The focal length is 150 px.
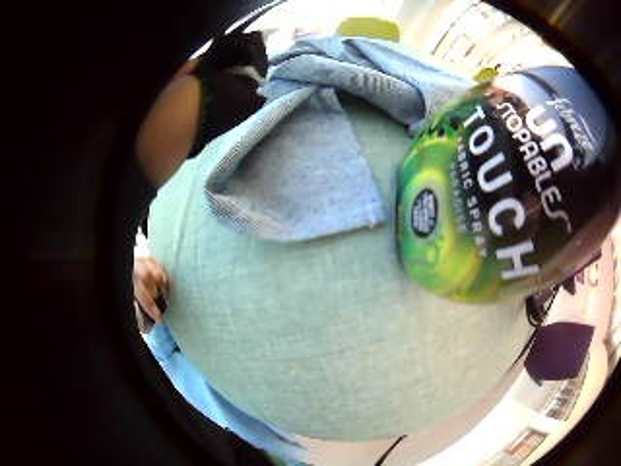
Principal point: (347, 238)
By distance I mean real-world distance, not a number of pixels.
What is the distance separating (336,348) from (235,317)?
0.097 metres

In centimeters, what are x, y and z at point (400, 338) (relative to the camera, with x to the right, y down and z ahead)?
(4.4, 8.3, 10.1)

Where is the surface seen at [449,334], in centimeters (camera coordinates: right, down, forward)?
(9.5, 9.0, 10.1)

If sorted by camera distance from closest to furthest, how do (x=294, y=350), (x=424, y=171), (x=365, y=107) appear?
1. (x=424, y=171)
2. (x=294, y=350)
3. (x=365, y=107)

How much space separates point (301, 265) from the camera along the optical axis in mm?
110

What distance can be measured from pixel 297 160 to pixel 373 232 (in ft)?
0.305

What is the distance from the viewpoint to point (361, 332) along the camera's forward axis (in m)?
0.102

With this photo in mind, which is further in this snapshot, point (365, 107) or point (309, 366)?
point (365, 107)

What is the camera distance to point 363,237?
4.46 inches

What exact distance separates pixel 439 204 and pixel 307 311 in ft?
0.370

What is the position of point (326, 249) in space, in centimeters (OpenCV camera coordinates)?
(-1.6, 0.9, 11.2)

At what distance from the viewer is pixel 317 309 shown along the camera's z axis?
105 millimetres

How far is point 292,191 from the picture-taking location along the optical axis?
11.3cm

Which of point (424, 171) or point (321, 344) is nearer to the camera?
point (424, 171)

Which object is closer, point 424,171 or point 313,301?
point 424,171

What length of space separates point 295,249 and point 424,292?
10.9cm

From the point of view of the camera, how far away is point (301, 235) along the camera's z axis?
0.103 meters

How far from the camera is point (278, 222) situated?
101mm

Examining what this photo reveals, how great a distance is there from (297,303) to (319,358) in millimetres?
51

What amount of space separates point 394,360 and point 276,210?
159 mm

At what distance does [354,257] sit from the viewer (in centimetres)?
11.1

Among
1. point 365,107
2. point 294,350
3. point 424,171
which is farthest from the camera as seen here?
point 365,107

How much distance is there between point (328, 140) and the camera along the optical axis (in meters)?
0.125
